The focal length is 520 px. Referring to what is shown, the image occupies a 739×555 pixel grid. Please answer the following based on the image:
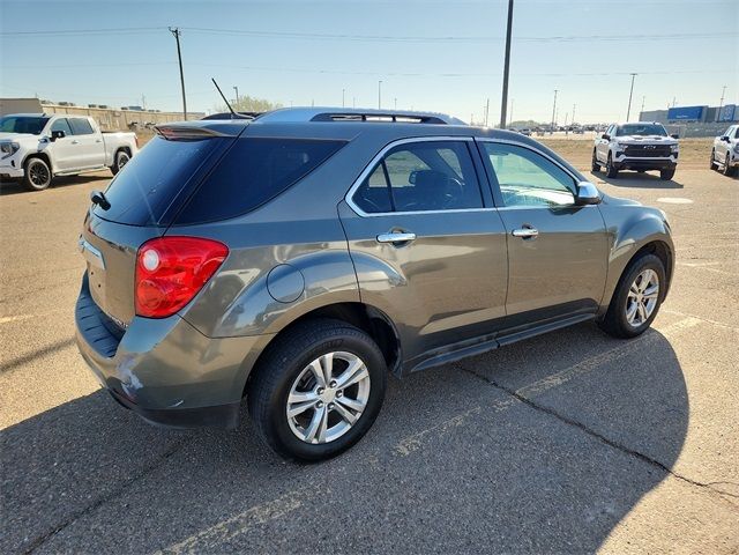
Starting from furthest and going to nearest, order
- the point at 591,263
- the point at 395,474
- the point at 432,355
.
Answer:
the point at 591,263
the point at 432,355
the point at 395,474

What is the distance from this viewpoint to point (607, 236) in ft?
13.0

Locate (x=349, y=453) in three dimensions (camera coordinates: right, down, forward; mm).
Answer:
(-113, 984, 2883)

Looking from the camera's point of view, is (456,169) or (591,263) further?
(591,263)

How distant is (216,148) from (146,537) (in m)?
1.80

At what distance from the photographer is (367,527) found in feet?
7.67

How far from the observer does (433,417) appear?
128 inches

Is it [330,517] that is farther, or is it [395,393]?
[395,393]

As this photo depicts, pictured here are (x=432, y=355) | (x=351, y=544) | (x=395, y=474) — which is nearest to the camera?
(x=351, y=544)

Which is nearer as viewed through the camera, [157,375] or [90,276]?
[157,375]

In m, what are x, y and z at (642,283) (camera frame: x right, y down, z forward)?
(2.32, 0.05, 4.38)

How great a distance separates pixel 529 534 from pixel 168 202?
224 cm

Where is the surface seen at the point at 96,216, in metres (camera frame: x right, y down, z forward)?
(-1.50, -0.33, 2.84)

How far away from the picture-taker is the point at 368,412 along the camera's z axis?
9.56ft

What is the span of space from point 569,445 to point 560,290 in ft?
3.98

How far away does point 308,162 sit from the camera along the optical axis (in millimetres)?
2695

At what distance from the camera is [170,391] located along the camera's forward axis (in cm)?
235

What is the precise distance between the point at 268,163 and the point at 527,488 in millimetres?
2086

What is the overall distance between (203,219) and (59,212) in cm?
993

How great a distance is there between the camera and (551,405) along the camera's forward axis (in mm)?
3389

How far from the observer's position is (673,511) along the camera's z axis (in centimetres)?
247

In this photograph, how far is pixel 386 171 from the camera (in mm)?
2953

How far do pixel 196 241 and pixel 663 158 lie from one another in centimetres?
1814
